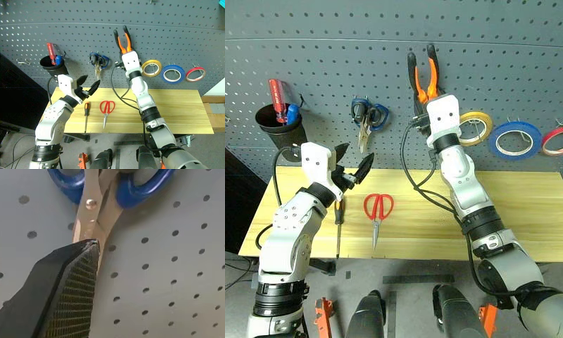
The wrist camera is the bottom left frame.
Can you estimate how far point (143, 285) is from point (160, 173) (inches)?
4.7
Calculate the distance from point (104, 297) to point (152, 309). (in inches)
2.1
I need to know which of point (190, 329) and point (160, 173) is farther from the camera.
point (190, 329)
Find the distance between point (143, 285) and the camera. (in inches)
11.7
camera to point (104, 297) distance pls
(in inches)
11.6
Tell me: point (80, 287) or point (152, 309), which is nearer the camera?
point (80, 287)
